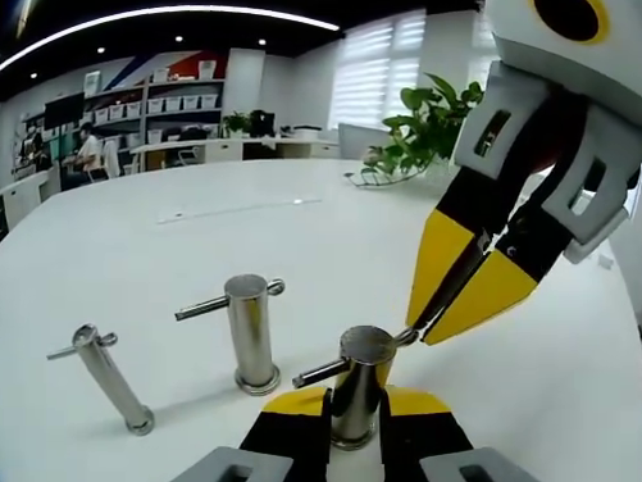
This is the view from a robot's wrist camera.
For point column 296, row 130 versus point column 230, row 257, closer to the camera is point column 230, row 257.
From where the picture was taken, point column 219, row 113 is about 14.5 ft away.
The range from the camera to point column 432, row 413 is 0.2 ft.
